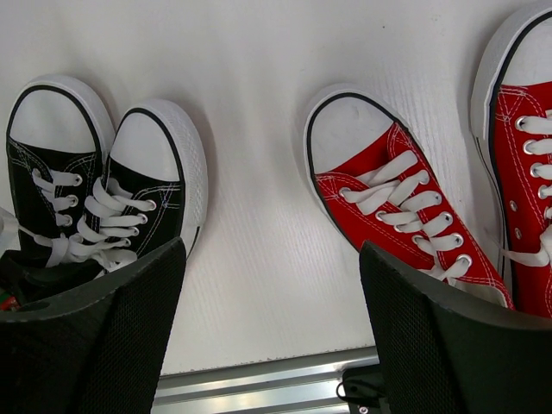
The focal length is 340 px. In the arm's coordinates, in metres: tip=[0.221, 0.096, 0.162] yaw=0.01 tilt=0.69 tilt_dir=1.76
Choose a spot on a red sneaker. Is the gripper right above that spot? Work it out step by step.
Red sneaker: at (374, 185)
Going straight down, the gripper lands at: (300, 194)
Gap right in the image ≈ 0.057 m
Gap up in the image ≈ 0.014 m
Image right, in the arm's axes = (cos(yaw), sin(yaw)) = (cos(0.01), sin(0.01)) = (1.000, 0.010)
Image up, in the arm's axes = (-sin(yaw), cos(yaw)) = (-0.010, 1.000)
Move = gap right * image right + gap up * image up = 0.057 * (1.000, 0.010) + 0.014 * (-0.010, 1.000) = (0.057, 0.015) m
New position = tip + move = (0.221, 0.096) + (0.057, 0.015) = (0.278, 0.111) m
Distance to move = sqrt(0.057^2 + 0.015^2) = 0.059 m
Lined up (within 0.02 m)? 0.059 >= 0.02, so no
